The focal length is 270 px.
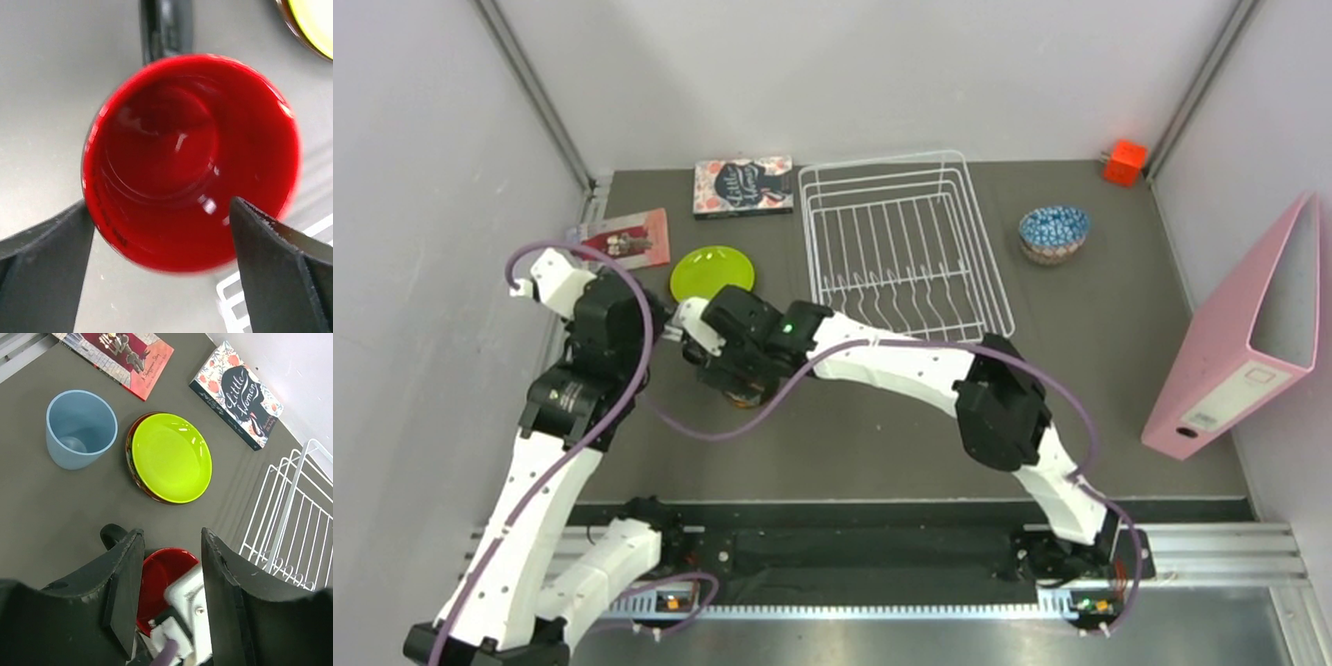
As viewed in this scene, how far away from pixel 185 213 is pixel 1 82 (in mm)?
165

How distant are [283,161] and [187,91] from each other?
0.263 feet

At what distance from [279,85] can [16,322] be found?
24.3 centimetres

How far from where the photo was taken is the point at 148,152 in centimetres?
20.1

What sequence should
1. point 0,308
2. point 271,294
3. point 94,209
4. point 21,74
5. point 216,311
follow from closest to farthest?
point 0,308
point 271,294
point 94,209
point 21,74
point 216,311

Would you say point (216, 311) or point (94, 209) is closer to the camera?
point (94, 209)

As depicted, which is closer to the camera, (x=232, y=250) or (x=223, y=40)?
(x=232, y=250)

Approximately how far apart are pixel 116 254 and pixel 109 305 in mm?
54

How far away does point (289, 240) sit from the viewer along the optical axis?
0.088 metres

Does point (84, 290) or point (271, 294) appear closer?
point (271, 294)

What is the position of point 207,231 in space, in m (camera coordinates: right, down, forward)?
(0.026, 0.040, 0.168)

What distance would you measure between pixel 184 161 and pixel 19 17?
6.16 inches

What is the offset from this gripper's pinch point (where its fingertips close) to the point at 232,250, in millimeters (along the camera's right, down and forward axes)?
(36, 25, -2)

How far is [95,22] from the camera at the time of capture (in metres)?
0.202

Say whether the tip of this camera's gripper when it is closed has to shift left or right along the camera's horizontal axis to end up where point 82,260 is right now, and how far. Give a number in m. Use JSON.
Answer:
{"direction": "left", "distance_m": 0.038}

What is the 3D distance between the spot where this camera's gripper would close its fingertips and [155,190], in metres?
0.055

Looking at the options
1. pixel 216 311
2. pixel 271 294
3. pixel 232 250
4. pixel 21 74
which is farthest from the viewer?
pixel 216 311

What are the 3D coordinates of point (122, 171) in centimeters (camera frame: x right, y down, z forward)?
(-3.2, 0.3, 19.8)

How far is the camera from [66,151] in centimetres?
21.9

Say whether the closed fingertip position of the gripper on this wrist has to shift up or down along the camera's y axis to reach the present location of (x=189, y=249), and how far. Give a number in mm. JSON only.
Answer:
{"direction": "down", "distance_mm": 25}

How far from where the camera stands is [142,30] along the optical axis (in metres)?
0.208

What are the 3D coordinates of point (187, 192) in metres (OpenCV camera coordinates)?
(0.016, 0.020, 0.204)

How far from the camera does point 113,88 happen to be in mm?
214

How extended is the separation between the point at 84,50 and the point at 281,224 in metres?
0.183

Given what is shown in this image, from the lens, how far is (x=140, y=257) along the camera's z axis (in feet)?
0.428

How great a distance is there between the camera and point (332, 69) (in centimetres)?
24.1

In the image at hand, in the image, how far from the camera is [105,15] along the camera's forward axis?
0.202 meters
